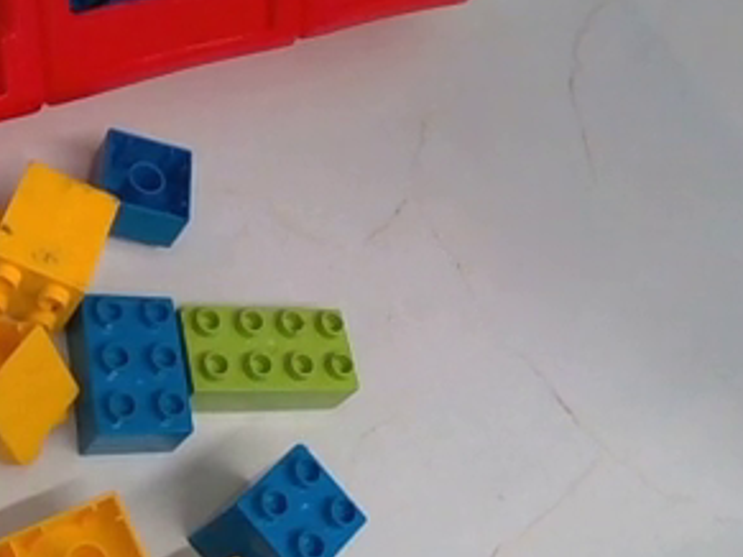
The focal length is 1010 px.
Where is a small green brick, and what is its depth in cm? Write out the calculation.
Pixel: (256, 358)
Opposite edges: (269, 307), (269, 410)
Span in pixels = 410 - 307 = 103 px
Real span ≈ 3.5 cm
Distance from the camera = focal length · real span / span in pixels = 1010 · 3.5 / 103 = 34.3 cm
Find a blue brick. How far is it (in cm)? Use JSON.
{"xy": [289, 522], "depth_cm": 29.4}
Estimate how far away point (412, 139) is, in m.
0.46
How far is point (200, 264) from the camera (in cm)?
36.9
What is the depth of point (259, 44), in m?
0.40
